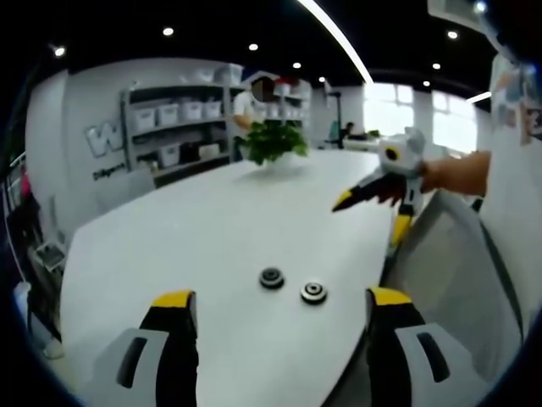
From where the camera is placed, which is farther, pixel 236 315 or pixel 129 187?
pixel 129 187

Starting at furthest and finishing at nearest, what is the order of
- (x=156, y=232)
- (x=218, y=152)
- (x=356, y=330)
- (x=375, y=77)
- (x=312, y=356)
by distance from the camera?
1. (x=375, y=77)
2. (x=218, y=152)
3. (x=156, y=232)
4. (x=356, y=330)
5. (x=312, y=356)

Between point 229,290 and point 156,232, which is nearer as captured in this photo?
point 229,290

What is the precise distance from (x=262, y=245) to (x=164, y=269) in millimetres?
244

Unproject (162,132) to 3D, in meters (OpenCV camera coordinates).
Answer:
(-1.651, -1.089, 2.038)

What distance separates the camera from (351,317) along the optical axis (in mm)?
226

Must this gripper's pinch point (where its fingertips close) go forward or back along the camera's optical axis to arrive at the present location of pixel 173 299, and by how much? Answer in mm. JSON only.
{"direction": "back", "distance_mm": 31}

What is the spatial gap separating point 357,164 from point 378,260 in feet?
3.168

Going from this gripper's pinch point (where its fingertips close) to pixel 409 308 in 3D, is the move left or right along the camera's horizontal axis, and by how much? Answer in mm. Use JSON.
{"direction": "right", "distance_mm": 72}

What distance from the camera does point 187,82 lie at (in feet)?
5.324

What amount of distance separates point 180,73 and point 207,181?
8.440 ft

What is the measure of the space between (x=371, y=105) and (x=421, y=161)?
17.728 feet

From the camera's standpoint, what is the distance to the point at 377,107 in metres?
3.981

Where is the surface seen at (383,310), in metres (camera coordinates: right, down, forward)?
(0.058, 0.056, 0.075)

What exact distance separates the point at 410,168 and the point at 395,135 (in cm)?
6.1

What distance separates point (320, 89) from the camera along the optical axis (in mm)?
4420

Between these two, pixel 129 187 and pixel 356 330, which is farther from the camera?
pixel 129 187

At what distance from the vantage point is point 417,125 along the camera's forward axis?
3.479 metres

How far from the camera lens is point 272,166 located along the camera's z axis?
0.960m

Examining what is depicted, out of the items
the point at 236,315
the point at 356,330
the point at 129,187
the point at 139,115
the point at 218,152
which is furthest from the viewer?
the point at 218,152

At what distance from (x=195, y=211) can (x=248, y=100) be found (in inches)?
56.19

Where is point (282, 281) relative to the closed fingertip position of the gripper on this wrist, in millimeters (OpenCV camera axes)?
(6, 70, 186)

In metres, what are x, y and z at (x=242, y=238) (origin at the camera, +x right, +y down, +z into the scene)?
(-0.088, 0.076, 0.448)

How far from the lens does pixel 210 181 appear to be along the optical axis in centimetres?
98.0

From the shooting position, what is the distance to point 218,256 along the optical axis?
15.25 inches

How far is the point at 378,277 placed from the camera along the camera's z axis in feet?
0.951

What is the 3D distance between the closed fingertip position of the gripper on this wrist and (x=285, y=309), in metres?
0.176
